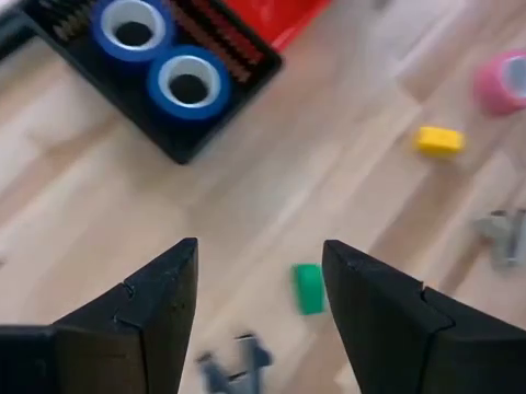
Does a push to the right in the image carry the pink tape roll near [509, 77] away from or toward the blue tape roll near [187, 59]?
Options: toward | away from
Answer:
away from
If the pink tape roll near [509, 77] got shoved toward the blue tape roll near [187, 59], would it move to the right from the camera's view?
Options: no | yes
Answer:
no
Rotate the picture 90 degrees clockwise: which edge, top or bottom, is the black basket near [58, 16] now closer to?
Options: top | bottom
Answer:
top
